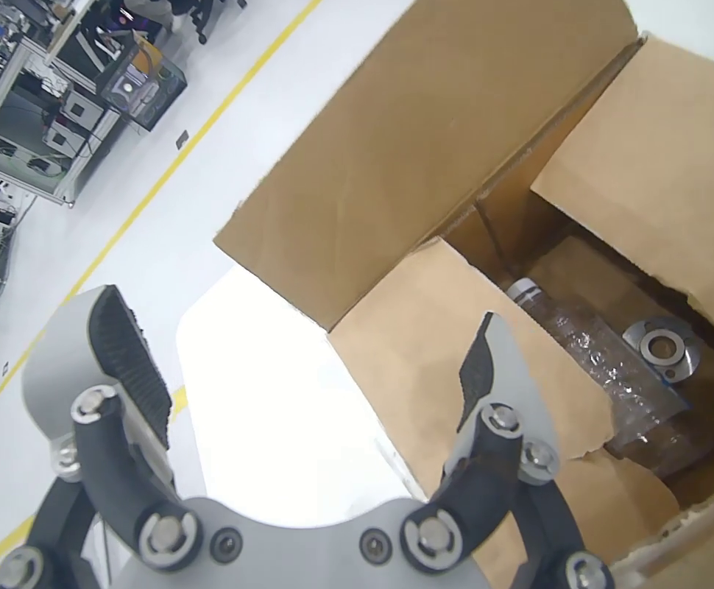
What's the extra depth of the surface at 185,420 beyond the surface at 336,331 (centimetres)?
110.3
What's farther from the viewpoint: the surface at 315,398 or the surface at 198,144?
surface at 198,144
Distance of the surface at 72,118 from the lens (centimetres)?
238.8
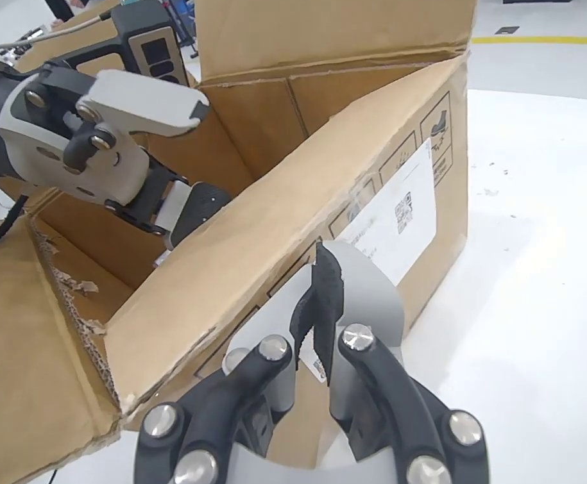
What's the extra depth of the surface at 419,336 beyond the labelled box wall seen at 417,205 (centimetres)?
5.4
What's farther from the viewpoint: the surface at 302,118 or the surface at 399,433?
surface at 302,118
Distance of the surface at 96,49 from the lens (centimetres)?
22.0
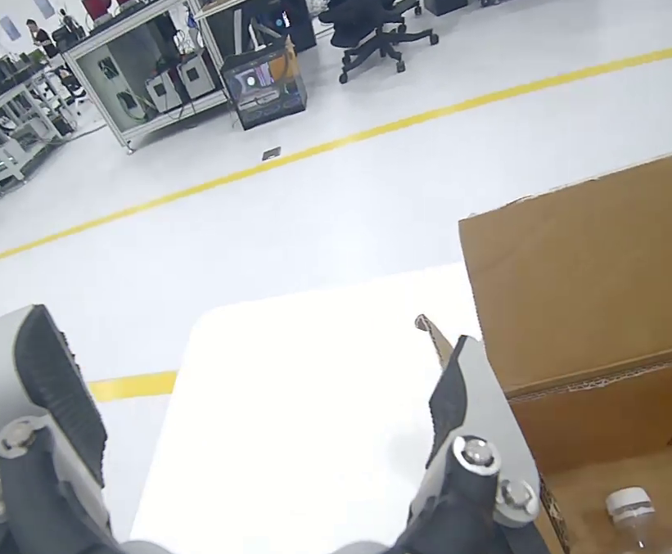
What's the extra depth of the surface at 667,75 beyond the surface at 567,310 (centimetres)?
168.2
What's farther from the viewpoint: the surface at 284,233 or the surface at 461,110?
surface at 461,110
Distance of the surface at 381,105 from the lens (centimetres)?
245.4
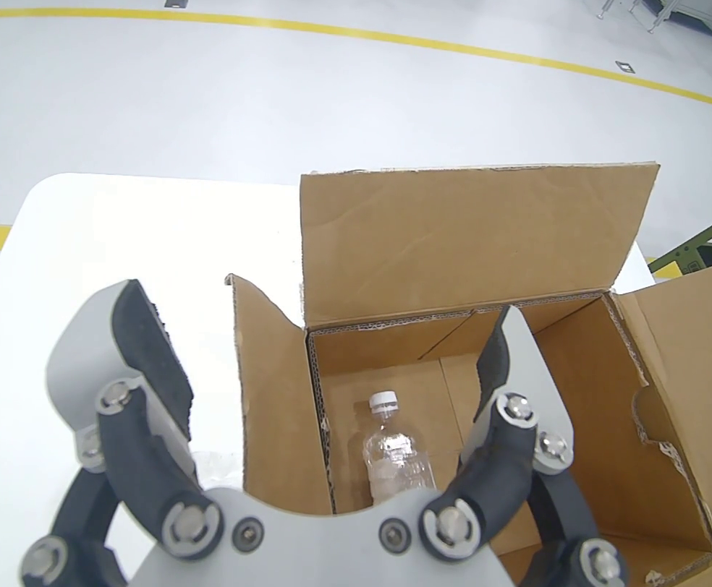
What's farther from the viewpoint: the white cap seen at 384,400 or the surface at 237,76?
surface at 237,76
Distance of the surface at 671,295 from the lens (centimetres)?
33.6
